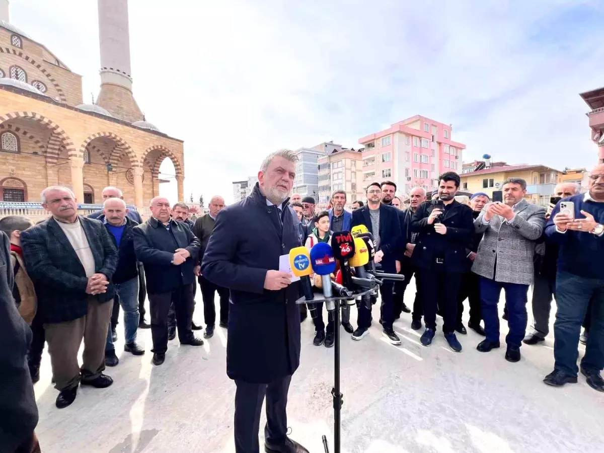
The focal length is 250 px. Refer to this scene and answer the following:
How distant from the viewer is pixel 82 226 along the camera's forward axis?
8.73 feet

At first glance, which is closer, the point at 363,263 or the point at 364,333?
the point at 363,263

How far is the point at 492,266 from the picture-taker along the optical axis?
3166 millimetres

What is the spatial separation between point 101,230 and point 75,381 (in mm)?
1516

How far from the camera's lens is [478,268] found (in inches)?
132

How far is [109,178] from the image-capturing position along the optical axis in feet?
66.1

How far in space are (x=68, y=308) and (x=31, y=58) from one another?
1064 inches

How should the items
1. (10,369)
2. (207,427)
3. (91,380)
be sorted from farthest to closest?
(91,380)
(207,427)
(10,369)

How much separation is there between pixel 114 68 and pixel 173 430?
31059 mm

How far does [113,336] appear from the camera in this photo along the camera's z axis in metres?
3.68

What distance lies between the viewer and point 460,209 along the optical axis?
3223mm

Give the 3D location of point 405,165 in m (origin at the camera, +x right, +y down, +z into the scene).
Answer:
(15.27, -8.98, 37.28)

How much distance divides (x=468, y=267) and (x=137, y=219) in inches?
205

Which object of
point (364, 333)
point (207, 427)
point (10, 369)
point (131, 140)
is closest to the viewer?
point (10, 369)

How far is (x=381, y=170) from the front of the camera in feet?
125

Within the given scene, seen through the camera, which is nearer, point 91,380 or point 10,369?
point 10,369

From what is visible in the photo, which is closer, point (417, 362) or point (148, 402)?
point (148, 402)

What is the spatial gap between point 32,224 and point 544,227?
18.4 ft

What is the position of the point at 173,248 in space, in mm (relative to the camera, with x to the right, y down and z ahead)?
(-1662, 291, 3293)

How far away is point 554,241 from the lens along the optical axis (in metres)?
2.69

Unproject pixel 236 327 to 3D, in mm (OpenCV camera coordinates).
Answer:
(-421, 656, 1641)

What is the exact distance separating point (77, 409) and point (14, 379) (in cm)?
167

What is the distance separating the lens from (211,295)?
3840mm
